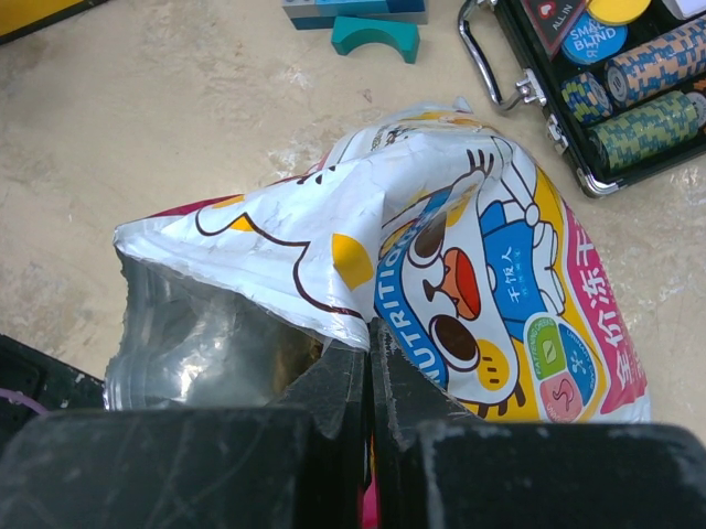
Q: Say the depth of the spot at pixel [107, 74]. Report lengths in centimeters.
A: 51.8 centimeters
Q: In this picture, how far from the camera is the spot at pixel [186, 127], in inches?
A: 19.3 inches
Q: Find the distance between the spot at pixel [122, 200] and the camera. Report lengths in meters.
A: 0.501 meters
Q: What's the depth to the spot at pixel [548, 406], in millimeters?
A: 225 millimeters
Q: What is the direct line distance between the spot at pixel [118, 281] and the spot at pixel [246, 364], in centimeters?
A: 38.6 centimeters
